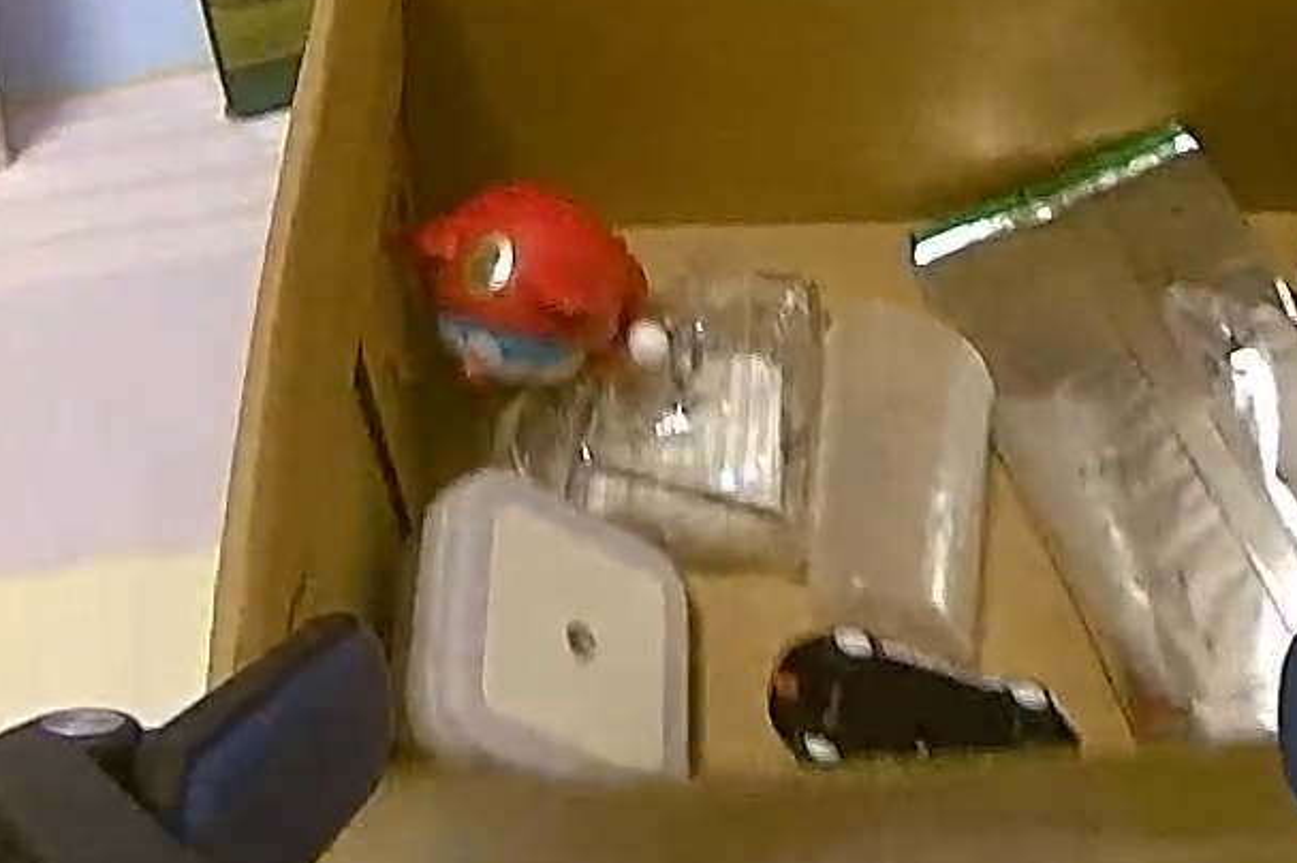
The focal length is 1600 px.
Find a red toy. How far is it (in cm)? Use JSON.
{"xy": [526, 293], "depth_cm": 33.5}
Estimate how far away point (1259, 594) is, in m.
0.33
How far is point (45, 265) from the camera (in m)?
0.41
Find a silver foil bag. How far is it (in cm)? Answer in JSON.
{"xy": [1201, 434], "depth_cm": 35.2}
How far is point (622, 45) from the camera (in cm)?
37.9
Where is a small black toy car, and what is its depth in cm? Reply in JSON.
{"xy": [915, 701], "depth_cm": 32.5}
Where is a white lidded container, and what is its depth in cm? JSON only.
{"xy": [548, 661], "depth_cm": 30.1}
